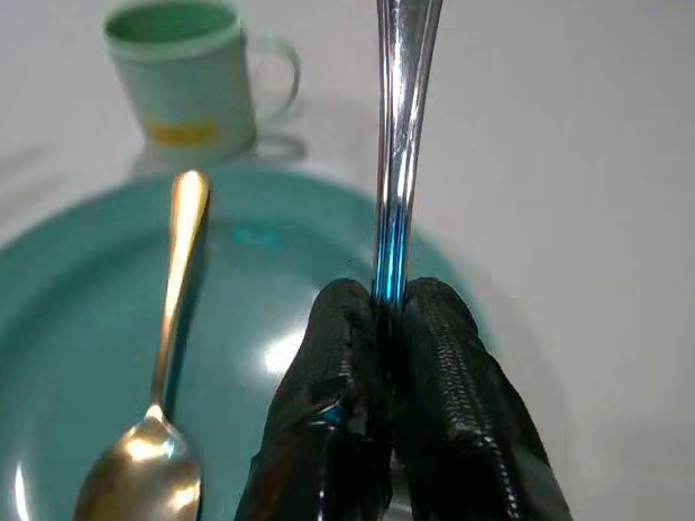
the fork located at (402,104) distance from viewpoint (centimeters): 9
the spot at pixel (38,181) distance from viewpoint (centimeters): 27
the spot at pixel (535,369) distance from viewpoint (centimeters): 20
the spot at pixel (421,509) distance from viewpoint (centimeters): 7
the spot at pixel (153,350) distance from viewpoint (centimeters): 20
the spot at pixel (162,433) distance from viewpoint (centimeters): 17
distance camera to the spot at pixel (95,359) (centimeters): 19
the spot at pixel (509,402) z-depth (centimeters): 6
